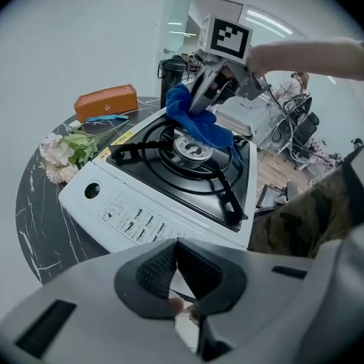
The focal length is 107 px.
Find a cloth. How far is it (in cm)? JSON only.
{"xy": [197, 123], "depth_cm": 19.4}
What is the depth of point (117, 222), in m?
0.107
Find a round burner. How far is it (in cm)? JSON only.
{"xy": [190, 148], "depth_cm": 18.9}
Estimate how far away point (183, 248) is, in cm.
9.5
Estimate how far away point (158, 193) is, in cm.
13.1
